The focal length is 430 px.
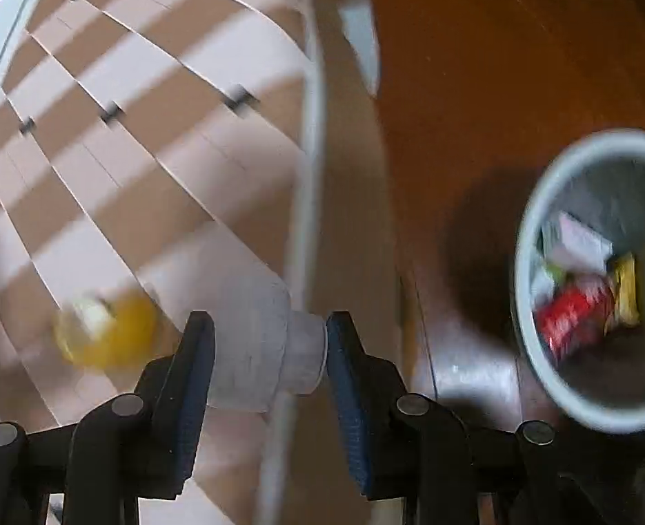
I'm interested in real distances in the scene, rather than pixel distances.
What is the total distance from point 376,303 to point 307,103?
0.097m

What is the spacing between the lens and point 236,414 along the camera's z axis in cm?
16.8

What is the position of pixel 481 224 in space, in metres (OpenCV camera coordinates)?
(0.230, -0.050, 0.580)

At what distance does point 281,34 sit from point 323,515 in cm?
22.7

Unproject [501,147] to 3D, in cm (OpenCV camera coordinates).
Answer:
(27.5, -16.5, 58.8)

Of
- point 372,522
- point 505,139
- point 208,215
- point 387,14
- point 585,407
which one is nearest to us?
point 372,522

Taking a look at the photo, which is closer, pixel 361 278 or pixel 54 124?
pixel 361 278

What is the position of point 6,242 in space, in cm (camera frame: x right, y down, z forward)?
(-19.6, -0.7, 21.3)

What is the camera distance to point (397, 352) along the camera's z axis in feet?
0.577

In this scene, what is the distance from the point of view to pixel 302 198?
0.177m

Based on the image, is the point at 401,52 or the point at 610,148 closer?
the point at 610,148

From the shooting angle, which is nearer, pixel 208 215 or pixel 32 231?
pixel 208 215

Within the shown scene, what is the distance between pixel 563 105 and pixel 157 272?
25.89 inches

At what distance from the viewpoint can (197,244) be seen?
183 mm

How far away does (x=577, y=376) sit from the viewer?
1.225ft

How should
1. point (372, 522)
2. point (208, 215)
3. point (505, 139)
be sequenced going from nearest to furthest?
1. point (372, 522)
2. point (208, 215)
3. point (505, 139)

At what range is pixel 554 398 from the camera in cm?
28.9

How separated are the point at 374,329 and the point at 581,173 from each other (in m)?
0.282

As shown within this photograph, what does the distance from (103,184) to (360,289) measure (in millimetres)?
142

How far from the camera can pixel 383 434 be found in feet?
0.260

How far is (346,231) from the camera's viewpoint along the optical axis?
0.180 m

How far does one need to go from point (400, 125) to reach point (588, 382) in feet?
1.484

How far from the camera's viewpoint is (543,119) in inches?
22.76
